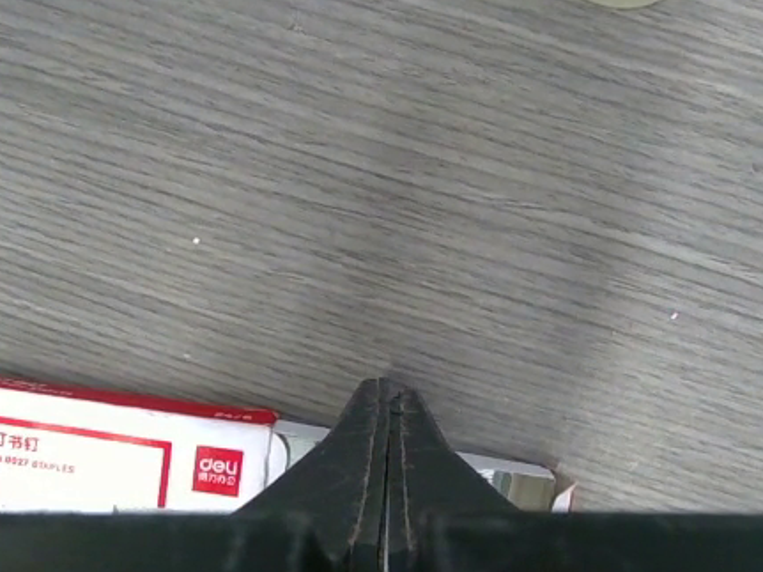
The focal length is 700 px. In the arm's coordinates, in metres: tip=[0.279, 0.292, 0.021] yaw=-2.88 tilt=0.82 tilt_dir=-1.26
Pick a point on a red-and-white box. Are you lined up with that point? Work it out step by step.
Red-and-white box: pixel (98, 454)
Going straight down, the gripper lands at: (389, 398)
Error right in the picture ≈ -0.061 m
Error up in the picture ≈ -0.011 m
Picture right, in the arm's axes = (cos(yaw), sin(yaw)) = (cos(-2.88), sin(-2.88)) = (-0.966, -0.259)
Picture up, in the arm's axes = (-sin(yaw), cos(yaw)) = (0.259, -0.966)
Move = error right × picture right + error up × picture up = -0.061 × (-0.966, -0.259) + (-0.011) × (0.259, -0.966) = (0.056, 0.026) m
Target = tip + move = (0.279, 0.292) + (0.056, 0.026) = (0.335, 0.318) m
Length of the move = √(0.056² + 0.026²) = 0.062 m
Lined up (within 0.02 m)? 0.062 ≥ 0.02, so no
